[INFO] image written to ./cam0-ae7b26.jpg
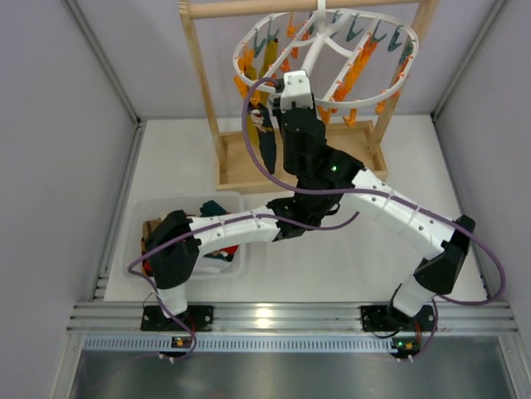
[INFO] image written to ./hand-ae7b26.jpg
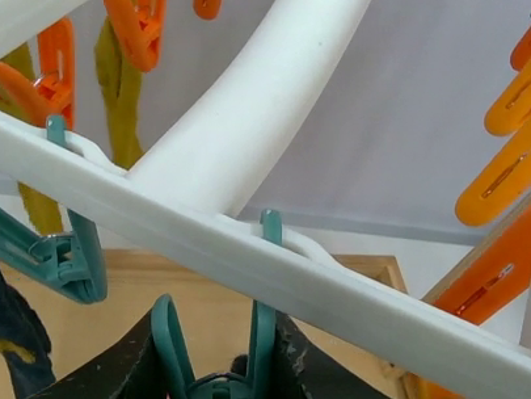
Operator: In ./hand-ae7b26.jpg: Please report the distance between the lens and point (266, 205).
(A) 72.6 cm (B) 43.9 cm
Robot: (A) 72.6 cm
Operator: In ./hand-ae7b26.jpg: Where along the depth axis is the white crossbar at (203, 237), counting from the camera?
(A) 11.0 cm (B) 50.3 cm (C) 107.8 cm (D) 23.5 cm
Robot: (A) 11.0 cm
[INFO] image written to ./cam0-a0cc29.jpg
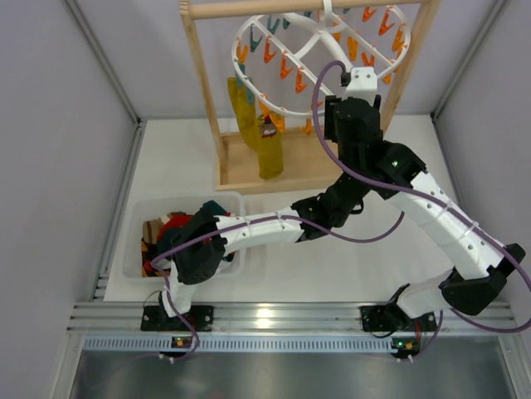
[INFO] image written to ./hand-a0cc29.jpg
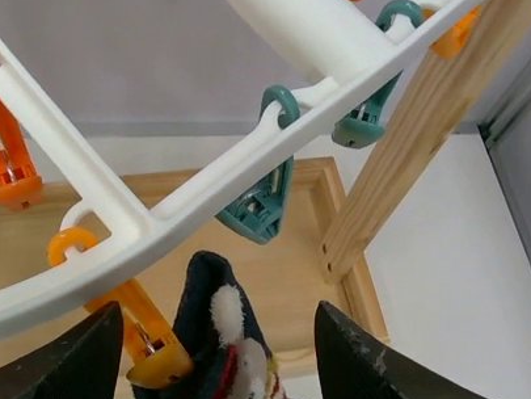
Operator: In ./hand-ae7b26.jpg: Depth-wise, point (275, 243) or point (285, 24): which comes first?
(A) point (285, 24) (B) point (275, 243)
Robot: (B) point (275, 243)
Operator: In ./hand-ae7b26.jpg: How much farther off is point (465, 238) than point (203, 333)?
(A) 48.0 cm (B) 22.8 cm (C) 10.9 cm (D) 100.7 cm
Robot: (B) 22.8 cm
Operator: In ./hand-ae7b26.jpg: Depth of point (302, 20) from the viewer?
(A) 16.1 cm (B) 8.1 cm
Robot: (A) 16.1 cm
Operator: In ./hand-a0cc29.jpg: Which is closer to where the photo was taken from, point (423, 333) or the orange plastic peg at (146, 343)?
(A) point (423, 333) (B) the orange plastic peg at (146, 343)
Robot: (B) the orange plastic peg at (146, 343)
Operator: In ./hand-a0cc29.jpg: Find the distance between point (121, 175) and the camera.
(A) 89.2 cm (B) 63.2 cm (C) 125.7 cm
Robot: (B) 63.2 cm
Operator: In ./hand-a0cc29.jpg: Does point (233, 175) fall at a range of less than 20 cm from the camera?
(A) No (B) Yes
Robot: (B) Yes
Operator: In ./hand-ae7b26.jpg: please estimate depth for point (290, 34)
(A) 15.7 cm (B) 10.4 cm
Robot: (A) 15.7 cm
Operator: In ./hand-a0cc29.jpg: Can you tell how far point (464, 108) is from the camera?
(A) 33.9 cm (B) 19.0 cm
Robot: (A) 33.9 cm
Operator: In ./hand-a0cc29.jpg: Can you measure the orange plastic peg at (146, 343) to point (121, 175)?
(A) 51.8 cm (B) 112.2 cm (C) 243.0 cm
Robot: (A) 51.8 cm
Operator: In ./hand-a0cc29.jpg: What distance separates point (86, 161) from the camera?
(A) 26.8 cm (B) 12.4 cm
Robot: (B) 12.4 cm
